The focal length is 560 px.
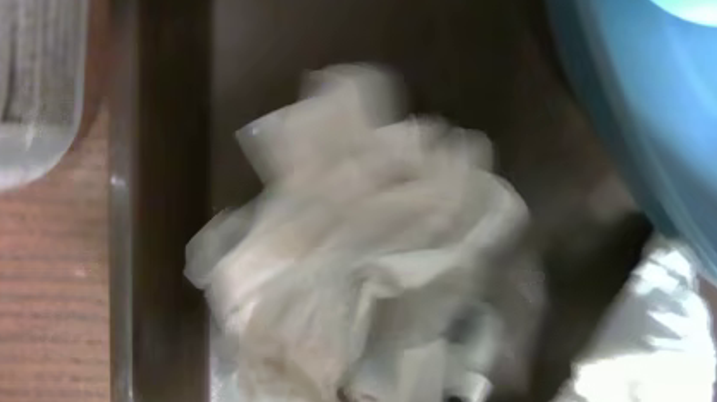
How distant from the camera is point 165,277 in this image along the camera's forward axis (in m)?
0.12

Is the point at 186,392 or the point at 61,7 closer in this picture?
the point at 61,7

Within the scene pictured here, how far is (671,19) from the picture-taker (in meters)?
0.12

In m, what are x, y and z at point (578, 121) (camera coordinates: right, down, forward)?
(0.050, -0.018, 0.123)

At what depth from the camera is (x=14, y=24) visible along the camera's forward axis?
8.5 centimetres

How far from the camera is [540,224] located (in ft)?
0.41

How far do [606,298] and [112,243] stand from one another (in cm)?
11.1

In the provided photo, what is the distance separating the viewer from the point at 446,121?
12.1cm

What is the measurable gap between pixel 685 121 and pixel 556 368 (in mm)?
65

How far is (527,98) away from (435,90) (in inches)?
0.81

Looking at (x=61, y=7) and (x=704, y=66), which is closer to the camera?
(x=61, y=7)

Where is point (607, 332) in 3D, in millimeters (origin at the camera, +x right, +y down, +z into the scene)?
(50, 26, 107)

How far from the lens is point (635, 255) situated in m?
0.13

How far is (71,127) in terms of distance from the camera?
0.11m

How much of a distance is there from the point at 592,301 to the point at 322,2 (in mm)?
90

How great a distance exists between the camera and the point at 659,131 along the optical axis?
0.389 ft

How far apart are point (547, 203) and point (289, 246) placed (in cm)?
6.0

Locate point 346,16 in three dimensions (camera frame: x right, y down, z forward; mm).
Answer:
(-2, -38, 118)

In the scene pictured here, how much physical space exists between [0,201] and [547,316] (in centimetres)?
12.0

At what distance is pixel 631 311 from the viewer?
4.19 inches

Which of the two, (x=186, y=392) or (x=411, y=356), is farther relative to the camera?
(x=186, y=392)
